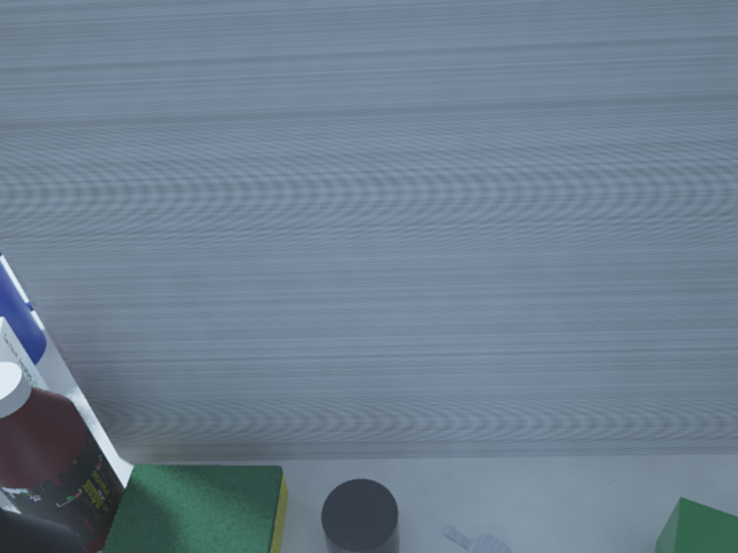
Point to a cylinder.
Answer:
(361, 519)

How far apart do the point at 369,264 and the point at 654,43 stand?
0.555 ft

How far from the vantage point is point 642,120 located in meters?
0.279

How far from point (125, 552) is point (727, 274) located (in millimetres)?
390

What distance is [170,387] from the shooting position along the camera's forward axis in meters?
0.413

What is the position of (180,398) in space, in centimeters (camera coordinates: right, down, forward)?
(-12.8, 8.2, 42.1)

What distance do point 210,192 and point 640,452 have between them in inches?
14.02

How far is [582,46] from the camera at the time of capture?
0.258m

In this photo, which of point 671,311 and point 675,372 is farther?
point 675,372

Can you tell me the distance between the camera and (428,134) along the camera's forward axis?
28.6cm

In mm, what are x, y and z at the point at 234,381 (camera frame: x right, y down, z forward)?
(-88, 69, 408)

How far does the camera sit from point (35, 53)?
26.4 cm

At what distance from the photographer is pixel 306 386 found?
1.345ft

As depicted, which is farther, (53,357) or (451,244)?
(53,357)

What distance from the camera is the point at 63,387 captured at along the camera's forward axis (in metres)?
0.534

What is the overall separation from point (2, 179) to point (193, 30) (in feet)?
0.428

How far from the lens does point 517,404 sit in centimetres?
41.9

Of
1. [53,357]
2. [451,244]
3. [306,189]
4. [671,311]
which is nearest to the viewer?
[306,189]
